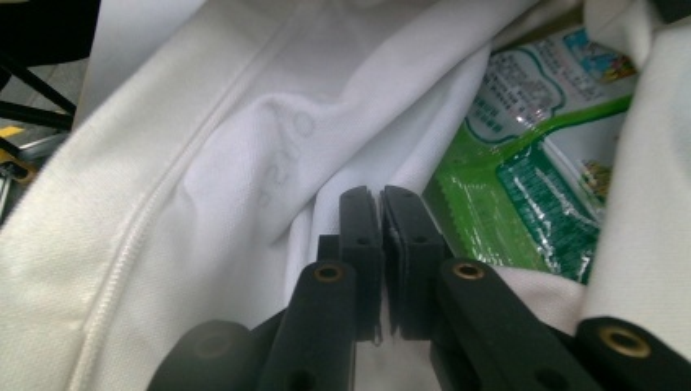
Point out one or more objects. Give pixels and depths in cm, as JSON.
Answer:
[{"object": "green-and-white packet", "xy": [530, 153], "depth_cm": 12.7}]

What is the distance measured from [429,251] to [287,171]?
0.06 meters

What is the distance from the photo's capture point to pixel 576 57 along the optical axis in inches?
5.67

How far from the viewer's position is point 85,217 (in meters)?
0.10

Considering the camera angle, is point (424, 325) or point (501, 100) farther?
point (501, 100)

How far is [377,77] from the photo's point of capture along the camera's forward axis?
0.12 m

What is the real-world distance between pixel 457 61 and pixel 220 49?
0.09 meters

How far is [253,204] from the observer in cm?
10.7

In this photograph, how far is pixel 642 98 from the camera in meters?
0.09

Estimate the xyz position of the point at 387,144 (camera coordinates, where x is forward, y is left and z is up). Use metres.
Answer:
(0.119, -0.014, 0.017)

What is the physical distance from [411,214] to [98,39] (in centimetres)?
28.0

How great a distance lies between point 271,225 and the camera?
113mm

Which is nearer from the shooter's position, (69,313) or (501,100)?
(69,313)

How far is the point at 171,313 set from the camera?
0.319 feet

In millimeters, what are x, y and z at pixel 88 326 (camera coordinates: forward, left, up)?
(92, 67, -35)

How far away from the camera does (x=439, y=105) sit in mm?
124

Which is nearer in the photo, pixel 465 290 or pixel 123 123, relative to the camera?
pixel 465 290

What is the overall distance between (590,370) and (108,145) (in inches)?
5.03
